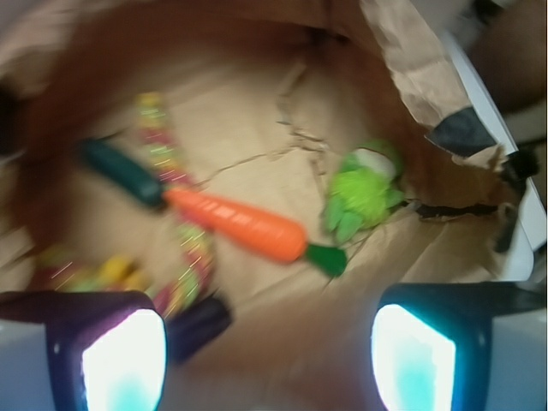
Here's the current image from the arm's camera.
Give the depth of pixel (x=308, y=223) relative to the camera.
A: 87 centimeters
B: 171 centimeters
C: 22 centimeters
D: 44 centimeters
C

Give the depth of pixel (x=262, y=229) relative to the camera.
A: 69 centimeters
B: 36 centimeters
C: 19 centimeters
C

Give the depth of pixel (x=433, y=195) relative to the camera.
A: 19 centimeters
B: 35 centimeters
A

